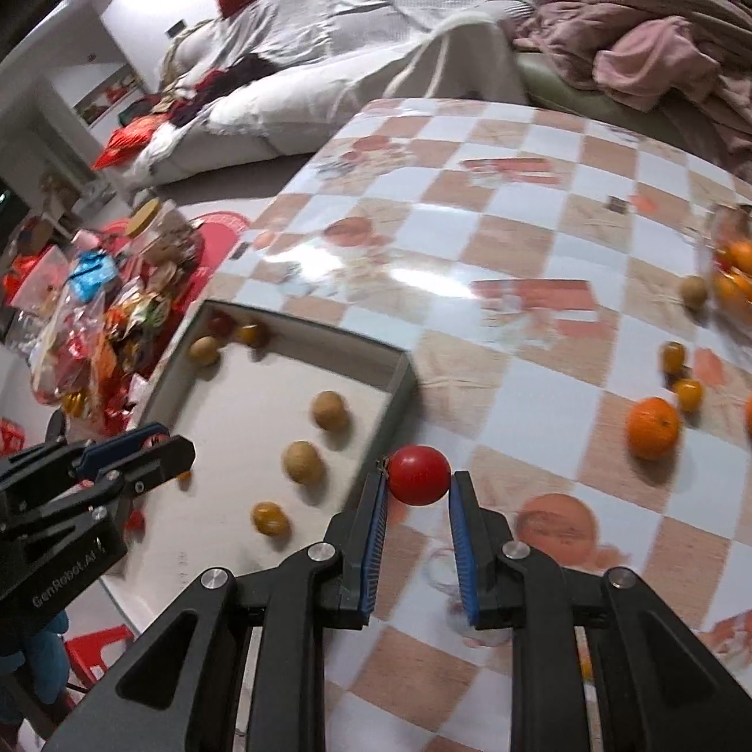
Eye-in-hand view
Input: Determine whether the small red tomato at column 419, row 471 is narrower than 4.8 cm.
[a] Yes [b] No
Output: [a] Yes
